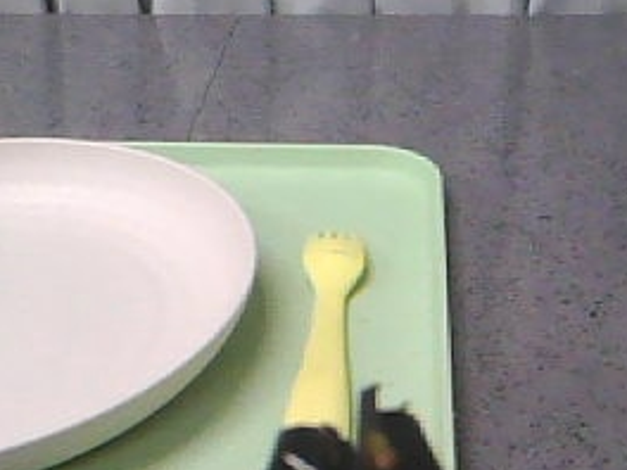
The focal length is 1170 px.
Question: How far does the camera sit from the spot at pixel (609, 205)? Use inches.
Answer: 21.1

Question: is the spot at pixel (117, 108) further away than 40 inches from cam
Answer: No

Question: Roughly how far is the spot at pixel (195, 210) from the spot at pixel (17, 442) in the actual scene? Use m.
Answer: 0.166

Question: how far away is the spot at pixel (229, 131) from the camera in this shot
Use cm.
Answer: 61.8

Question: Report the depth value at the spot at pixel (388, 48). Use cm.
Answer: 72.4

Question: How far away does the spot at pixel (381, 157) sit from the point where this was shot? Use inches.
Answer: 22.1

